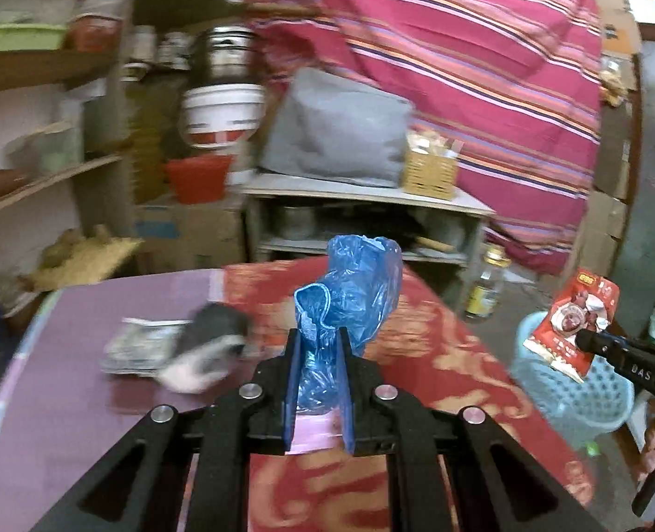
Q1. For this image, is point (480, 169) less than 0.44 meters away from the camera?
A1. No.

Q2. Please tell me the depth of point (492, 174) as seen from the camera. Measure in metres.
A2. 1.071 meters.

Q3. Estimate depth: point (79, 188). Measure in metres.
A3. 0.639 meters.

